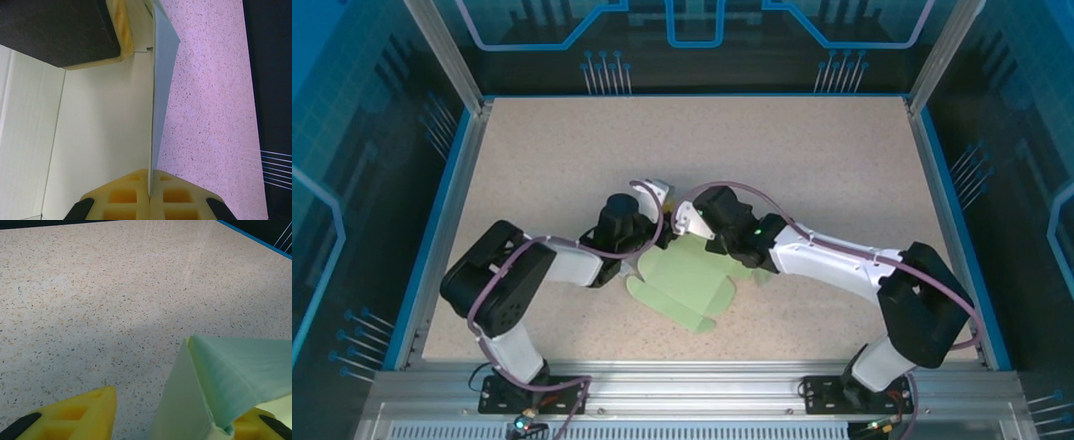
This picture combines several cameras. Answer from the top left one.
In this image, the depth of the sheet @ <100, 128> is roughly 15.8 centimeters.
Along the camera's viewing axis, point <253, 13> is 41.8 centimeters out.
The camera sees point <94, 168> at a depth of 15.8 centimeters.
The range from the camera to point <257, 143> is 49.0 centimeters.
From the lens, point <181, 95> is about 27.9 centimeters away.
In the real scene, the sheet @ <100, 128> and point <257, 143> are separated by 48.6 centimeters, point to point.
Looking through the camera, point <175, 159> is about 27.4 centimeters away.
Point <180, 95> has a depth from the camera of 27.7 centimeters.
